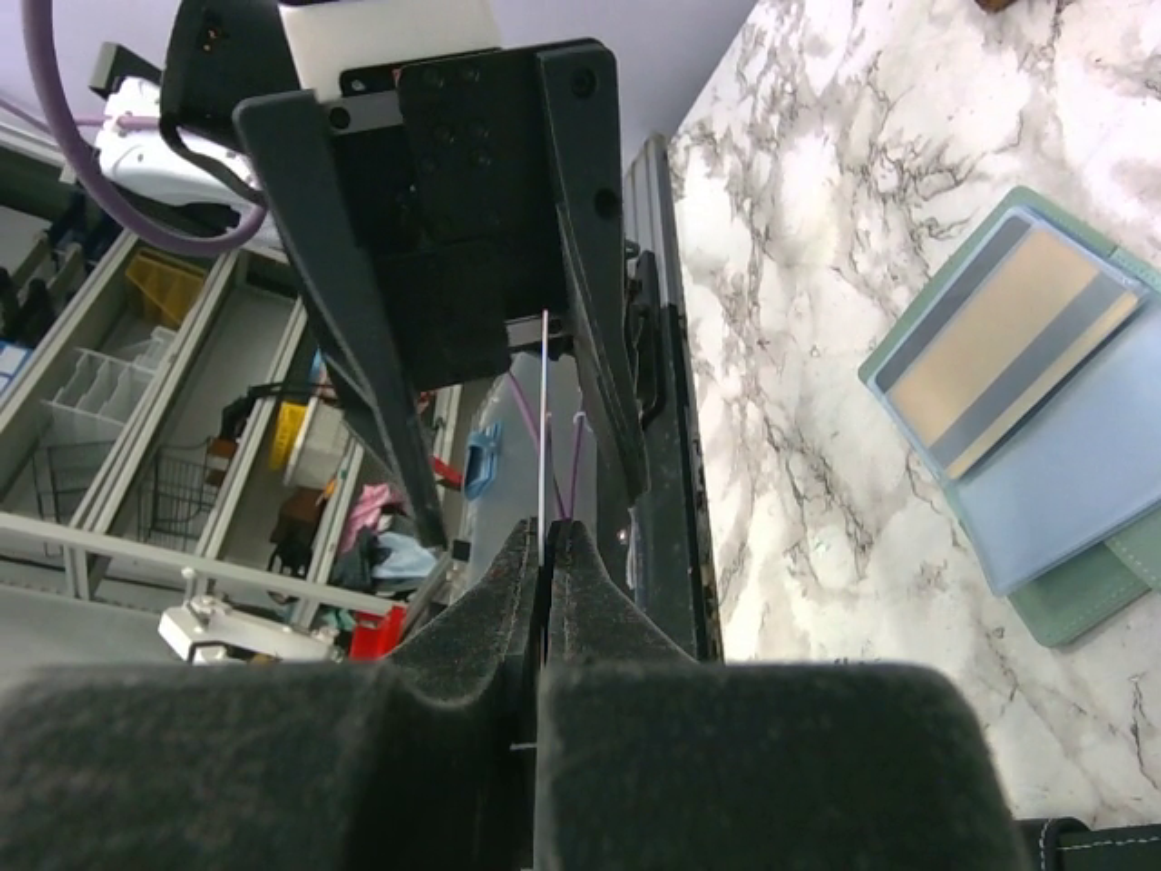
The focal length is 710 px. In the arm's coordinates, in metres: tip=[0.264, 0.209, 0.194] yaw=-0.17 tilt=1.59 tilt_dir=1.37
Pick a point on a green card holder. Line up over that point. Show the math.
Green card holder: at (1074, 597)
Spot straight below the gripper: (1104, 694)
Offset right in the image ≈ 0.009 m, ignoring height (the point only appears left of the landing spot because of the viewpoint)
Offset up in the image ≈ 0.027 m
Image right, in the arm's axes = (cos(yaw), sin(yaw)) = (cos(-0.17), sin(-0.17)) = (0.986, -0.169)
Image up, in the arm's axes = (-sin(yaw), cos(yaw)) = (0.169, 0.986)
Move = offset right * image right + offset up * image up = 0.009 * (0.986, -0.169) + 0.027 * (0.169, 0.986) = (0.013, 0.025) m
New position = tip + move = (0.264, 0.209) + (0.013, 0.025) = (0.277, 0.234) m
Distance to move = sqrt(0.013^2 + 0.025^2) = 0.028 m
Lined up before the move (within 0.02 m)? 0.028 >= 0.02, so no
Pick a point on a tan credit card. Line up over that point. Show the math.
Tan credit card: at (1013, 325)
Spot straight below the gripper: (1104, 694)
Offset right in the image ≈ 0.041 m, ignoring height (the point only appears left of the landing spot because of the viewpoint)
Offset up in the image ≈ 0.124 m
Image right, in the arm's axes = (cos(yaw), sin(yaw)) = (cos(-0.17), sin(-0.17)) = (0.986, -0.169)
Image up, in the arm's axes = (-sin(yaw), cos(yaw)) = (0.169, 0.986)
Move = offset right * image right + offset up * image up = 0.041 * (0.986, -0.169) + 0.124 * (0.169, 0.986) = (0.061, 0.115) m
New position = tip + move = (0.264, 0.209) + (0.061, 0.115) = (0.325, 0.324) m
Distance to move = sqrt(0.061^2 + 0.115^2) = 0.130 m
Lined up before the move (within 0.02 m)? 0.130 >= 0.02, so no
